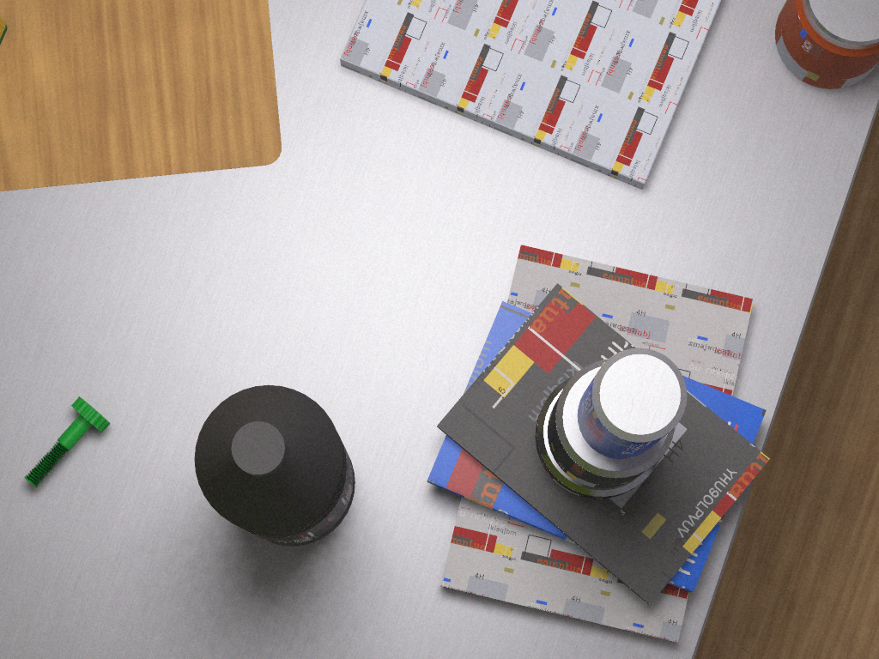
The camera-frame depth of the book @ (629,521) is 5ft.
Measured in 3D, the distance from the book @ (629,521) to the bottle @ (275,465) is 1ft.
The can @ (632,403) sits 4ft from the camera.
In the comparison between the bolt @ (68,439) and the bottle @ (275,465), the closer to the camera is the bottle.
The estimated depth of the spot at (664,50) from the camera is 5ft.
